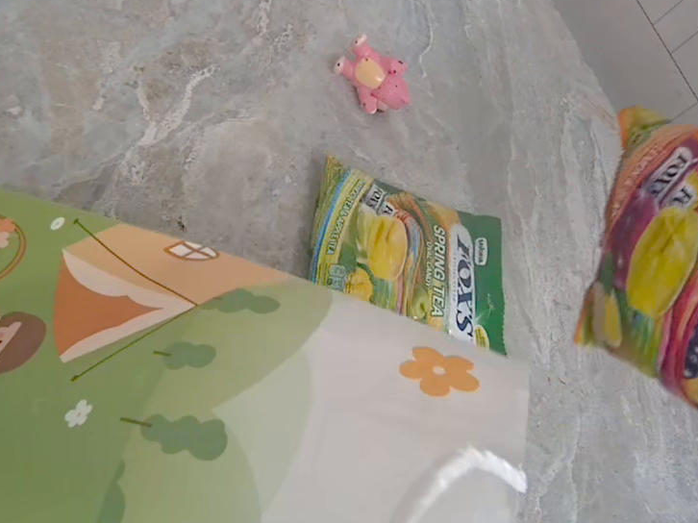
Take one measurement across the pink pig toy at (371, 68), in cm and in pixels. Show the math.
Real size ≈ 6.7 cm
Opposite edges: (353, 44), (401, 109)
Size in the image = √((401 − 353)² + (109 − 44)²) = 81 px
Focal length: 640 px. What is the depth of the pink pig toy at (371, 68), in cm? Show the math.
Distance from the camera = focal length × real size ÷ size in the image = 640 × 6.7 ÷ 81 = 52.9 cm
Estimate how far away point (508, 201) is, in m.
0.57
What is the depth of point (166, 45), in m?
0.49
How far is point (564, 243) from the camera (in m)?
0.58
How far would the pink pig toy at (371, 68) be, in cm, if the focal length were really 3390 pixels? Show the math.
Distance from the camera = focal length × real size ÷ size in the image = 3390 × 6.7 ÷ 81 = 280.4 cm
